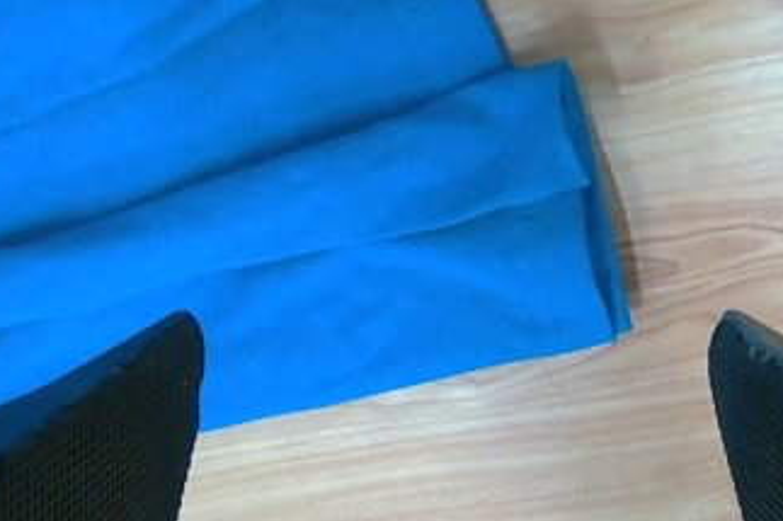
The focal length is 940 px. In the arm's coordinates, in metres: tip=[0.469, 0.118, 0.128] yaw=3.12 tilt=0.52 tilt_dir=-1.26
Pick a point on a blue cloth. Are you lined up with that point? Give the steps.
Blue cloth: at (95, 30)
Spot straight below the gripper: (532, 149)
Gap right in the picture ≈ -0.119 m
Gap up in the picture ≈ 0.026 m
Picture right, in the arm's axes = (cos(yaw), sin(yaw)) = (cos(3.12), sin(3.12)) = (-1.000, 0.022)
Picture up, in the arm's axes = (-sin(yaw), cos(yaw)) = (-0.022, -1.000)
Move = gap right · picture right + gap up · picture up = -0.119 · (-1.000, 0.022) + 0.026 · (-0.022, -1.000) = (0.118, -0.029) m
Target = tip + move = (0.469, 0.118) + (0.118, -0.029) = (0.587, 0.089) m
Length of the move = √(0.118² + (-0.029)²) = 0.122 m
Lined up (within 0.02 m)? 0.122 ≥ 0.02, so no
